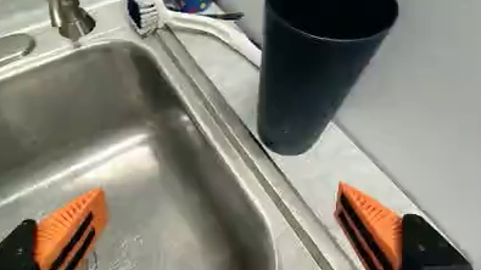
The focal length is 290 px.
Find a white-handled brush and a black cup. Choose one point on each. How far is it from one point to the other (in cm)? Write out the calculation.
White-handled brush: pixel (149, 12), depth ≈ 40.1 cm
Black cup: pixel (330, 15), depth ≈ 24.4 cm
Offset in the image plane ≈ 20.0 cm
Depth offset = 40.1 - 24.4 = 15.7 cm
Straight-line distance = sqrt(offset in the image plane^2 + depth offset^2) = sqrt(20.0^2 + 15.7^2) = 25.4 cm
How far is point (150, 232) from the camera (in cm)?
48.0
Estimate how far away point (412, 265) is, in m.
0.11
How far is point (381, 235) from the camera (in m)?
0.13
